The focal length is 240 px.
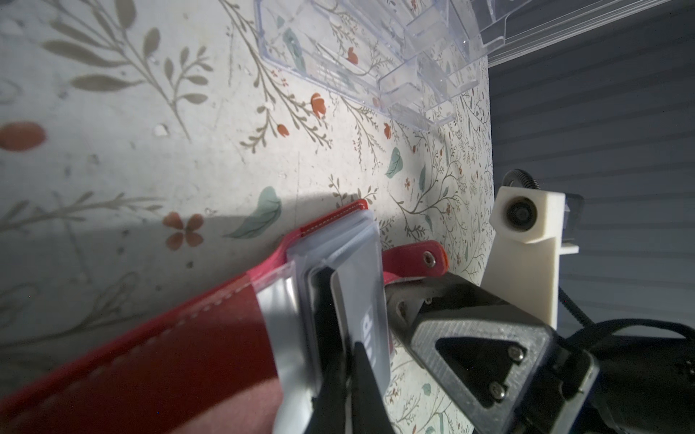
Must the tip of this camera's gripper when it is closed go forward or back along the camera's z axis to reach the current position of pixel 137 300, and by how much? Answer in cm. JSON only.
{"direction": "back", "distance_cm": 2.5}

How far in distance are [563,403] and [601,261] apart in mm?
650

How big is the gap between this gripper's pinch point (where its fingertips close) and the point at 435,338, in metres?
0.051

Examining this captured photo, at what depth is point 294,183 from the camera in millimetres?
116

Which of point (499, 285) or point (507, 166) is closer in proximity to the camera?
point (499, 285)

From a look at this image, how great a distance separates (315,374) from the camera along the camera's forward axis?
0.086m

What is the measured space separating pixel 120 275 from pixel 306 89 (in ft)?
0.341

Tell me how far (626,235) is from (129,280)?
0.822 meters

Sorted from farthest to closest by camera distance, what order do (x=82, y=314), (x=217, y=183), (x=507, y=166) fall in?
(x=507, y=166) > (x=217, y=183) > (x=82, y=314)

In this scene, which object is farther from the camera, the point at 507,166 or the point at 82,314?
the point at 507,166

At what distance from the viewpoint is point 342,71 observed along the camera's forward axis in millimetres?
147

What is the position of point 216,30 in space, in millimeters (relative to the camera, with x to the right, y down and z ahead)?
(-48, -65, 90)

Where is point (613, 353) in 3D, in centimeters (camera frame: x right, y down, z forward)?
(17.5, 8.4, 16.0)

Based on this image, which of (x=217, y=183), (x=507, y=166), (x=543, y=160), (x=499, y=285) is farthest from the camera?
(x=507, y=166)

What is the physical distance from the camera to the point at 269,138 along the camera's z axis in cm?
10.6

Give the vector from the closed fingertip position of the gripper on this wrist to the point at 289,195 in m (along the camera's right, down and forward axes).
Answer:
(-0.027, -0.060, 0.019)

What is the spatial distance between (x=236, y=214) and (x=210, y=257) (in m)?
0.017

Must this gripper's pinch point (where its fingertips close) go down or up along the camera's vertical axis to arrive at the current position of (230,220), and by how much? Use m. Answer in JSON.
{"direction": "up", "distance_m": 0.049}

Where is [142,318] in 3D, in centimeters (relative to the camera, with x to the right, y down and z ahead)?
(-5.9, 2.8, 7.1)

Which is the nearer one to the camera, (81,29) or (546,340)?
(81,29)

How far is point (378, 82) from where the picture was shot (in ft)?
0.591

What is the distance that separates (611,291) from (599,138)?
0.328 meters

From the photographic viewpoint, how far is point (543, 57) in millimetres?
618

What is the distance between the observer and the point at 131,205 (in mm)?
70

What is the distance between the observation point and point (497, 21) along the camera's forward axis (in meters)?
0.207

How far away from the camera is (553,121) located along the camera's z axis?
606mm

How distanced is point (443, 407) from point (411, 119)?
0.954 feet
